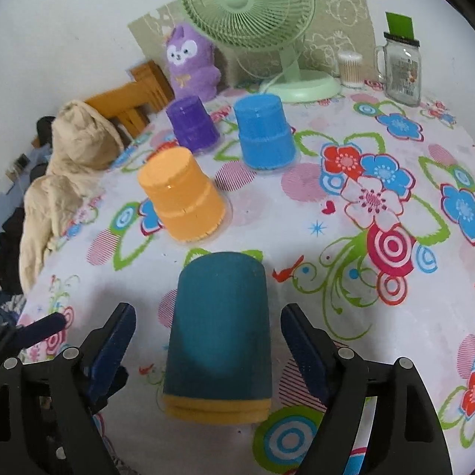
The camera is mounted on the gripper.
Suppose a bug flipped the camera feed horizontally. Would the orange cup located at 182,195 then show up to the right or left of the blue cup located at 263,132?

right

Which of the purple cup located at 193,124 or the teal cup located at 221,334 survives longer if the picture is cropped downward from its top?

the teal cup

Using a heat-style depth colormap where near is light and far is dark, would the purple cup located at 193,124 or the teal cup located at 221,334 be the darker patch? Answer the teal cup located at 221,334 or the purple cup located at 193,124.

the purple cup

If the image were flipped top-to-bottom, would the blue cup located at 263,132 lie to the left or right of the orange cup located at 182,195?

right

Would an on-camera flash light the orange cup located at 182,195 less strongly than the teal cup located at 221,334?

yes

